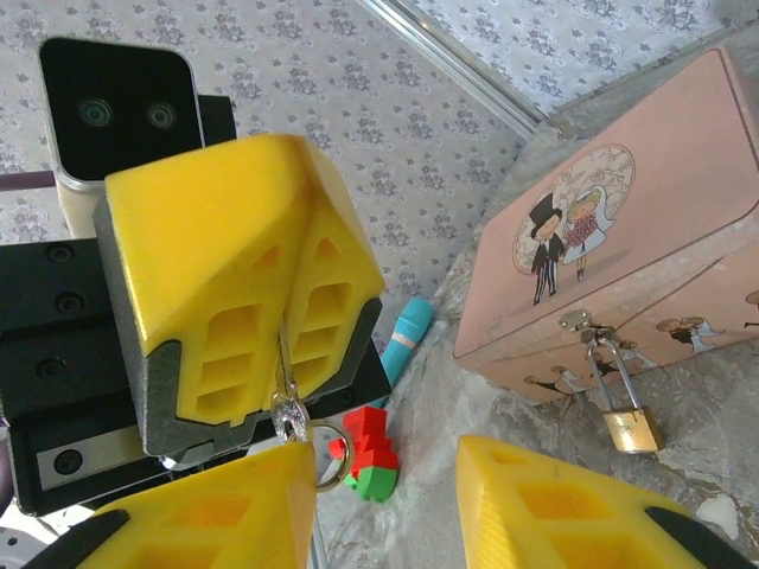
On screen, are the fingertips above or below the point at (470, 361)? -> The fingertips appear below the point at (470, 361) in the 2D image.
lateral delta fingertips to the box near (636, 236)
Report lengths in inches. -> 5.8 in to the right, more or less.
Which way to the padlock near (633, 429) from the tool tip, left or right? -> Easy: right.
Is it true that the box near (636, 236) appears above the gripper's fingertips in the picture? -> Yes.
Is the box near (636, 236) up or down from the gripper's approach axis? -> The gripper should go down.
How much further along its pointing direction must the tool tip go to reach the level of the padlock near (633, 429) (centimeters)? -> About 14.5 cm.
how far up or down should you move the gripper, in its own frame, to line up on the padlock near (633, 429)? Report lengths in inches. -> Shift 5.1 in down.
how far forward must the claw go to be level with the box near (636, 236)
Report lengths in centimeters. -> About 18.7 cm, forward only.
